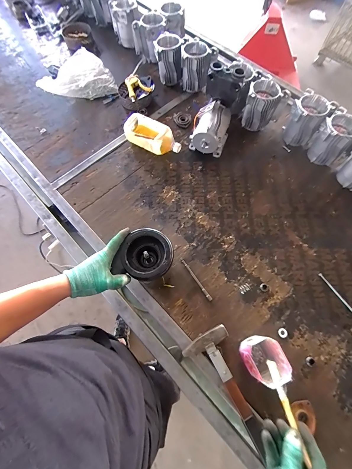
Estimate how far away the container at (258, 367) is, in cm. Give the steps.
Edge pixels: (255, 335), (282, 386)
Actual span: about 13.9 cm
Span in pixels = sqrt((282 - 255)^2 + (386 - 335)^2) = 58 px
Focal length: about 220 px
Distance = focal length * actual span / span in pixels = 220 * 13.9 / 58 = 52.7 cm
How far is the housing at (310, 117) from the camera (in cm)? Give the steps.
Edge pixels: (323, 96), (284, 146)
Actual span: about 22.2 cm
Span in pixels = sqrt((323 - 284)^2 + (146 - 96)^2) = 63 px
Distance = focal length * actual span / span in pixels = 220 * 22.2 / 63 = 77.5 cm
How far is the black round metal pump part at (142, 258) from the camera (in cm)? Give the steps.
Edge pixels: (114, 257), (173, 256)
Actual span: about 13.7 cm
Span in pixels = sqrt((173 - 114)^2 + (257 - 256)^2) = 59 px
Distance = focal length * actual span / span in pixels = 220 * 13.7 / 59 = 51.1 cm
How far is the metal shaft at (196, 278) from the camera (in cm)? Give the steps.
Edge pixels: (181, 259), (211, 301)
Actual span: about 15.2 cm
Span in pixels = sqrt((211 - 181)^2 + (301 - 259)^2) = 52 px
Distance = focal length * actual span / span in pixels = 220 * 15.2 / 52 = 64.3 cm
